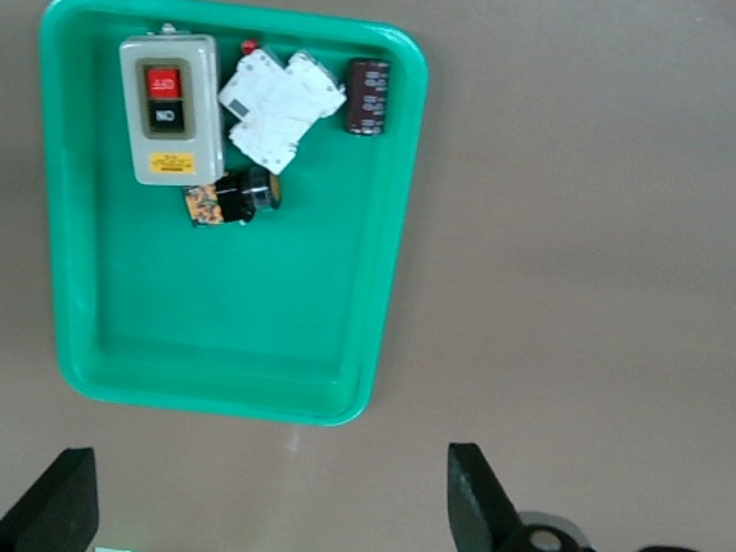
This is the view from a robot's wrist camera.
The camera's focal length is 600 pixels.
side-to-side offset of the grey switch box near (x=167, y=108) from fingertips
left: 85 mm
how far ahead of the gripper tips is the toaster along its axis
toaster not found
